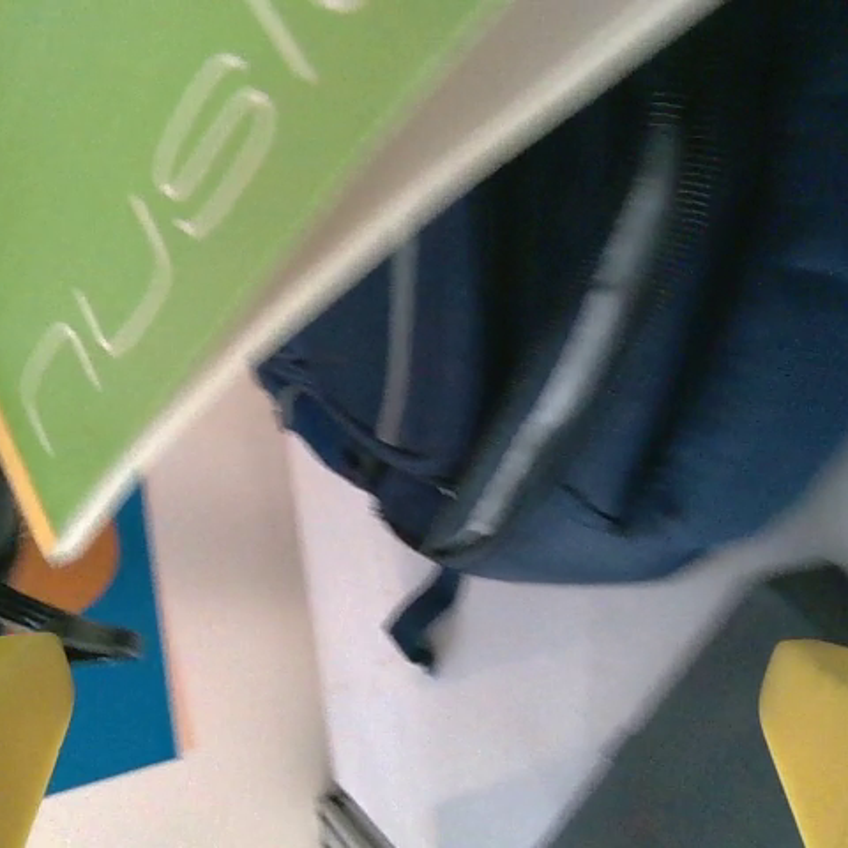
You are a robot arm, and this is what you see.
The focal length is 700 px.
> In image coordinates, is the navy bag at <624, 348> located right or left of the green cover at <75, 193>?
right
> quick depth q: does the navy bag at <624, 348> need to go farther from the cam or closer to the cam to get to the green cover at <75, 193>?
closer
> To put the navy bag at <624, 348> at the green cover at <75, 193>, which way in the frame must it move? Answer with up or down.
up
